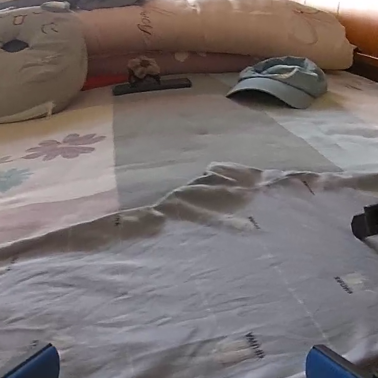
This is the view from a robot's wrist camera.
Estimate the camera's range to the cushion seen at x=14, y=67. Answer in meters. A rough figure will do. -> Roughly 0.66 meters.
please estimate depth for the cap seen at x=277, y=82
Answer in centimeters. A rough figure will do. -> Roughly 67 centimeters.
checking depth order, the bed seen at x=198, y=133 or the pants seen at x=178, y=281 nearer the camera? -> The pants.
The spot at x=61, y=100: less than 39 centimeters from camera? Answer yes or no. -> No.
